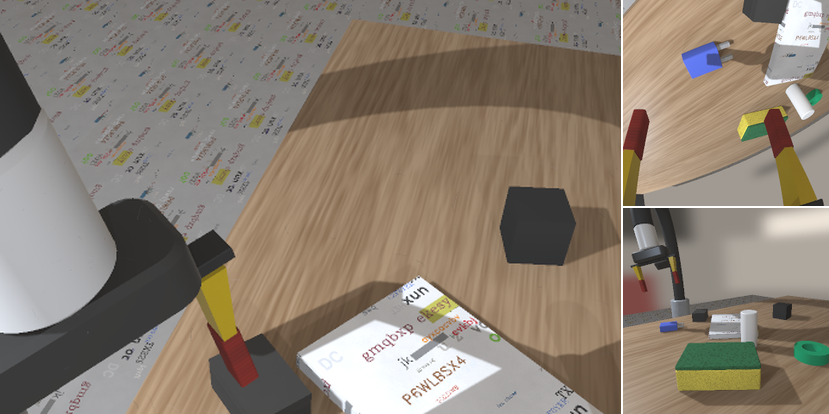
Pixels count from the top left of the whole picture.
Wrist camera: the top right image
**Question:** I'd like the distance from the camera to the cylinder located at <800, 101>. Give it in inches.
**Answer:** Somewhere near 12.8 in.

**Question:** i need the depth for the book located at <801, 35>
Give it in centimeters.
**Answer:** Maybe 22.7 cm.

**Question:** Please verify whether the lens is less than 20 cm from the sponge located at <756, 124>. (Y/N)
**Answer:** N.

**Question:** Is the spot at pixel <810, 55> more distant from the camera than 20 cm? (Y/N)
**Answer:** Y.

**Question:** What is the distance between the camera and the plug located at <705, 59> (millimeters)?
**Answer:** Close to 199 mm.

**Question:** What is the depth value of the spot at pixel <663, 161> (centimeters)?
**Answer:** It's about 47.9 cm away.

